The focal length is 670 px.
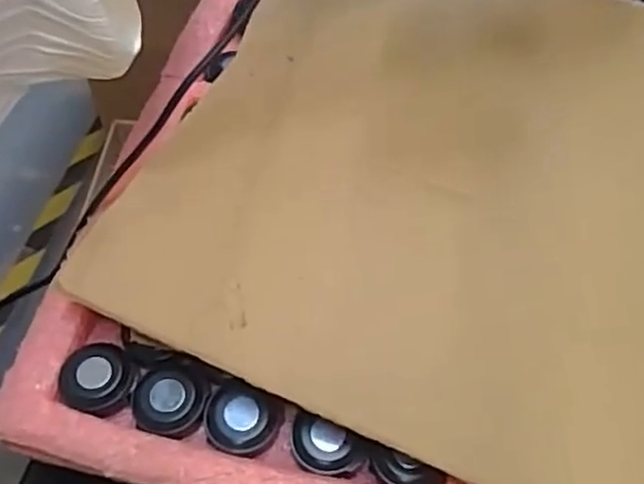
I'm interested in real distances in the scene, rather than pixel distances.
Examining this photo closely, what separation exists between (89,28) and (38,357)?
133 millimetres

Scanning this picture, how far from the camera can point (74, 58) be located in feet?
0.87

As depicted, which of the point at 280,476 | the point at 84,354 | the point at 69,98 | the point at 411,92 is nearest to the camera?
the point at 280,476

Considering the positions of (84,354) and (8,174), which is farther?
(8,174)

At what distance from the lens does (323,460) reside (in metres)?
0.26

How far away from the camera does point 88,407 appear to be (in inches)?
10.54

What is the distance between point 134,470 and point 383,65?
0.711ft

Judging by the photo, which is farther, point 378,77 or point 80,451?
point 378,77

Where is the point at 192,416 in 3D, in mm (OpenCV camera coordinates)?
(-51, 69, 267)

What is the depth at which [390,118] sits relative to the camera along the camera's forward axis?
0.32 meters

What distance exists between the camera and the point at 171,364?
281mm

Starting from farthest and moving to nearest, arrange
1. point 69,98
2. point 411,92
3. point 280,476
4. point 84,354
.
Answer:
point 69,98
point 411,92
point 84,354
point 280,476

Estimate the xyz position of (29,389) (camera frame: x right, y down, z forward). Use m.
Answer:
(-0.116, 0.059, 0.269)

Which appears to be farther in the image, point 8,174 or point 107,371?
point 8,174

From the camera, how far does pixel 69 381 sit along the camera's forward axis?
0.27 m

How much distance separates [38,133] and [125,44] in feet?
3.77

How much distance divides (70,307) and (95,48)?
0.357 ft

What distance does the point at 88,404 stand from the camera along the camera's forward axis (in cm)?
26.8

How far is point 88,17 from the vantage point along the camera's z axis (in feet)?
0.77

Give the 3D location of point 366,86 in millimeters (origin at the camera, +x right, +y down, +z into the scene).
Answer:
(21, -76, 329)

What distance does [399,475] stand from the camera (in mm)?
253

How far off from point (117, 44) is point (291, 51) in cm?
11.5

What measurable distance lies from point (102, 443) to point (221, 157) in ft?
0.44
